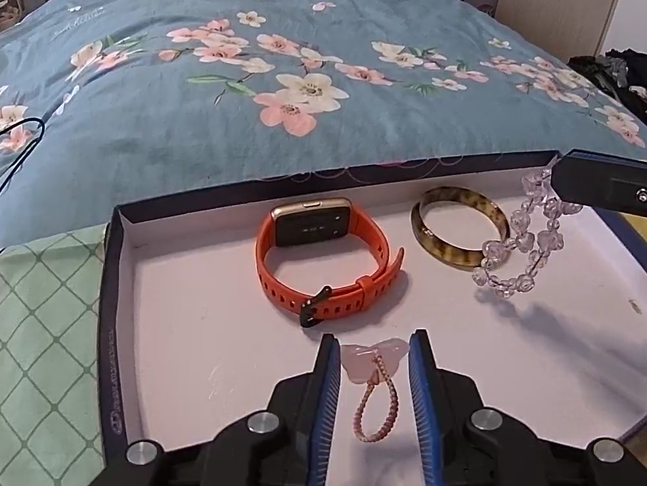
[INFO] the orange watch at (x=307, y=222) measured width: 7 cm
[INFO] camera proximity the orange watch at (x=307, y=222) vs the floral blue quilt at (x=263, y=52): the orange watch
